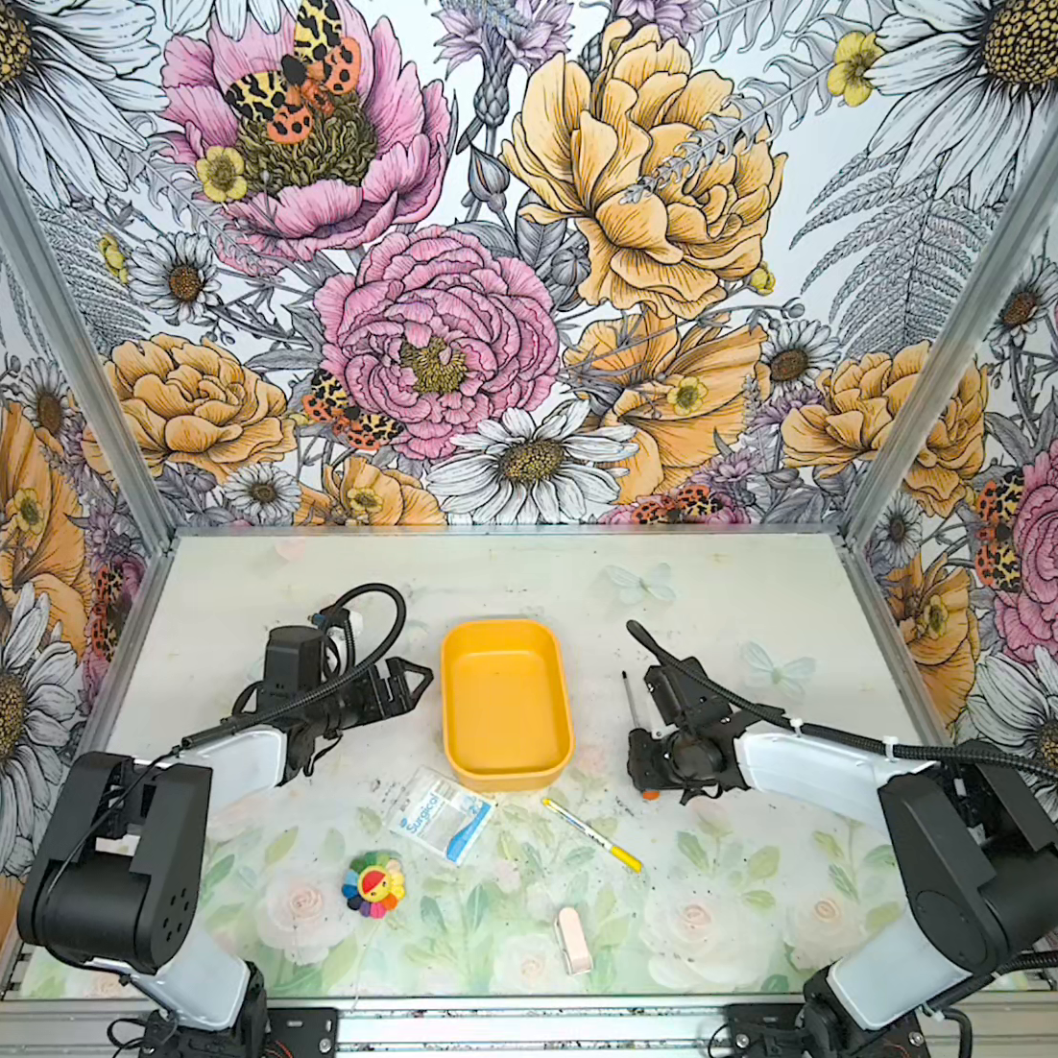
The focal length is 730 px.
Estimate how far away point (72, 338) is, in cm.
97.4
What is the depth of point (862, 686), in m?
1.050
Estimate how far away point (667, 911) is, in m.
0.849
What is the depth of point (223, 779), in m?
0.577
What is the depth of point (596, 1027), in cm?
79.0
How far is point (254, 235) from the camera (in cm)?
90.5
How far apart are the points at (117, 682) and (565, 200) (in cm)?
91.7
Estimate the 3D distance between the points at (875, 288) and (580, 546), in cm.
55.0
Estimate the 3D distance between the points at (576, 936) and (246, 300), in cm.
88.6
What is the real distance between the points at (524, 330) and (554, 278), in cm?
8.2
